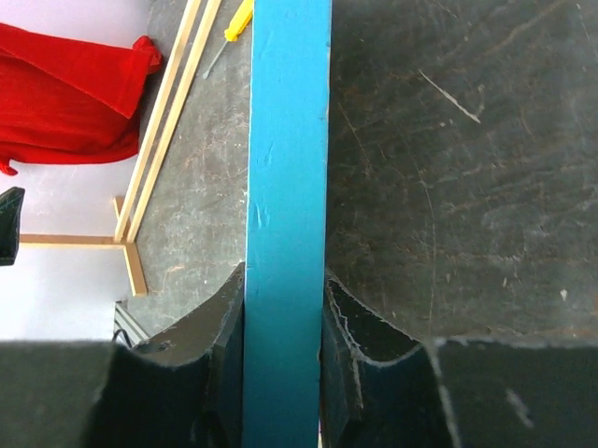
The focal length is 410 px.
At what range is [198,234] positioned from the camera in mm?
612

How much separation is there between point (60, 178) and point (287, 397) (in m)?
0.899

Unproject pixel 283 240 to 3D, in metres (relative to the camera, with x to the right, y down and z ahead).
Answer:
(-0.004, 0.004, 0.103)

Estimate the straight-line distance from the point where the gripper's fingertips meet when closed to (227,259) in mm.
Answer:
400

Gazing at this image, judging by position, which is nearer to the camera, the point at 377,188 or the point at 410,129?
the point at 410,129

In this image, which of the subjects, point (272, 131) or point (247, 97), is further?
point (247, 97)

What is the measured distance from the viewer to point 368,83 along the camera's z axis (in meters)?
0.355

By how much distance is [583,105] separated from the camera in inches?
9.06

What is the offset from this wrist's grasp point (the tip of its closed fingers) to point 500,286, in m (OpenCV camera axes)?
(0.134, 0.022, 0.109)

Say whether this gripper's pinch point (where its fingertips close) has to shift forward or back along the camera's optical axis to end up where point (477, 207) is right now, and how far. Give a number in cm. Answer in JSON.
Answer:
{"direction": "forward", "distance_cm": 12.3}

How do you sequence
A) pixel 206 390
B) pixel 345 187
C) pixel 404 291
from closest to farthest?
pixel 206 390, pixel 404 291, pixel 345 187

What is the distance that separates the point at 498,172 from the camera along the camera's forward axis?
0.865 ft

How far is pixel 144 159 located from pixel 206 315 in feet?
2.227

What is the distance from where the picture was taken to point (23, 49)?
44.5 centimetres

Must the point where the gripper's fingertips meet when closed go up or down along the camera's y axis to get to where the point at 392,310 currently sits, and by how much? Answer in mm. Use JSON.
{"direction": "down", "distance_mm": 52}

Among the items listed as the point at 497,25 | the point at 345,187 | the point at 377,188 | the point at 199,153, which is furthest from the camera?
the point at 199,153

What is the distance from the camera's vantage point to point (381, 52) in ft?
1.127

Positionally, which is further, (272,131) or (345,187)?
(345,187)

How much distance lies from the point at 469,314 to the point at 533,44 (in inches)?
6.92

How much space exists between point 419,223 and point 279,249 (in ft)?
0.745

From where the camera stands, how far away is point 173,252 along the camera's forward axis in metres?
0.684

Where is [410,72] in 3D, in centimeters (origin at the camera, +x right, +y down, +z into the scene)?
(8.8, -12.0, 32.0)

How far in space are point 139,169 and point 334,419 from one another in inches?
28.11

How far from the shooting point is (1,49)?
0.458m

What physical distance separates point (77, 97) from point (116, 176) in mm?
301

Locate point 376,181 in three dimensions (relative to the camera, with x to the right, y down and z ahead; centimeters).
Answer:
(6.5, -3.6, 34.4)

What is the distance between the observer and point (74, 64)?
0.473 metres
